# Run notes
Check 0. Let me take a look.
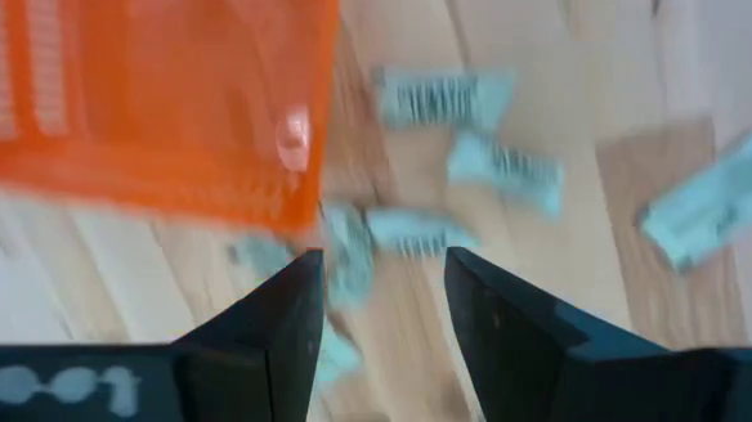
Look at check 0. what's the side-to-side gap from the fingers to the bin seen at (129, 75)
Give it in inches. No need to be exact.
5 inches left.
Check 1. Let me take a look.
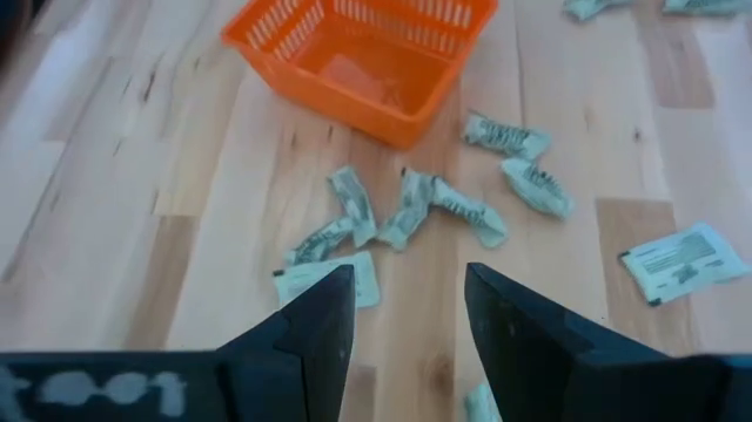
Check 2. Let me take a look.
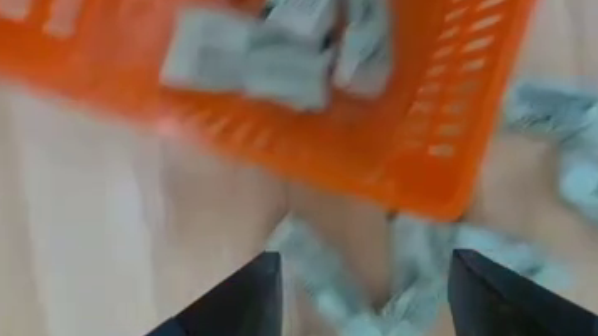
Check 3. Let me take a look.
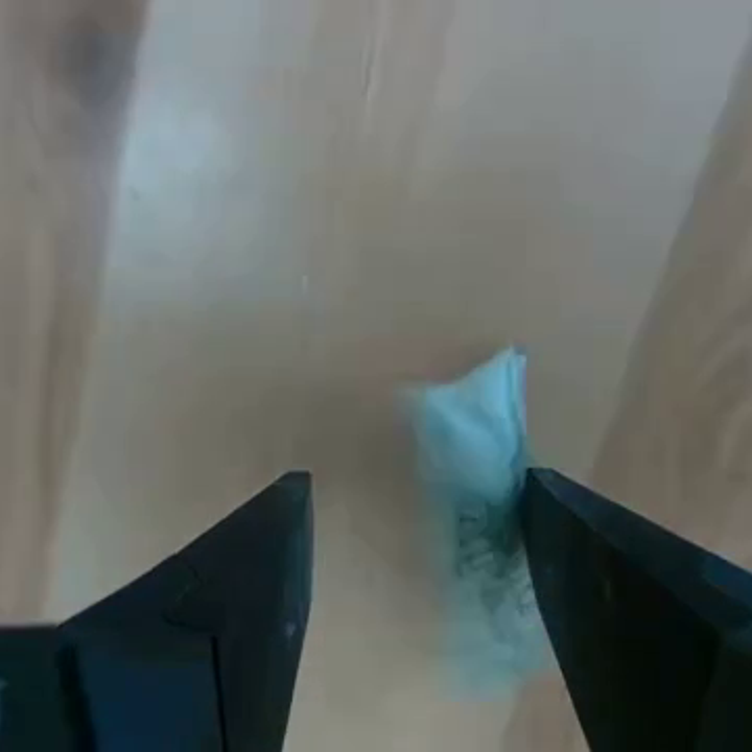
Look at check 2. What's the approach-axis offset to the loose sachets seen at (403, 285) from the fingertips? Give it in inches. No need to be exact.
3 inches.
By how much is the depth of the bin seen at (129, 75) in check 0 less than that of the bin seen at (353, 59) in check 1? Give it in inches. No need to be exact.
4 inches.
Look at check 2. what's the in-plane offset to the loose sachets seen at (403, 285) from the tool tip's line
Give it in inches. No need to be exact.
1 inch right, then 2 inches down.
